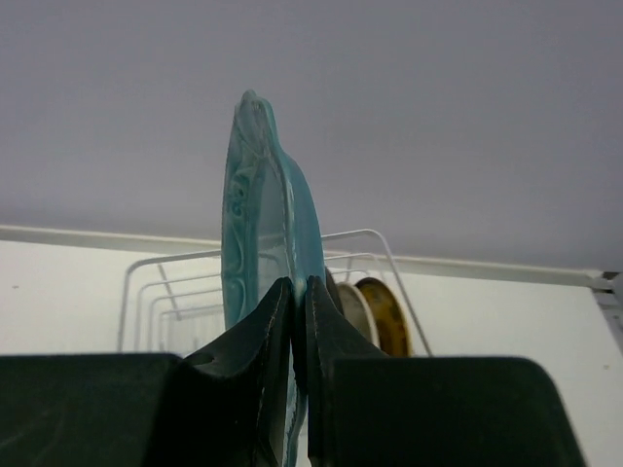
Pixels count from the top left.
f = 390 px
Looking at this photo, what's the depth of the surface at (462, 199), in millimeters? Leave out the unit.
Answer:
513
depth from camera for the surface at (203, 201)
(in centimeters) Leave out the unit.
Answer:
54.9
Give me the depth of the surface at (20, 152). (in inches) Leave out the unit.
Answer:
19.7
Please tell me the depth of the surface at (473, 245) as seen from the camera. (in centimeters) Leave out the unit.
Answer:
58.2
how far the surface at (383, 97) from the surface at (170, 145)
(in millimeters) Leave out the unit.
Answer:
263
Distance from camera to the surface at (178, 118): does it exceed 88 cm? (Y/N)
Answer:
N
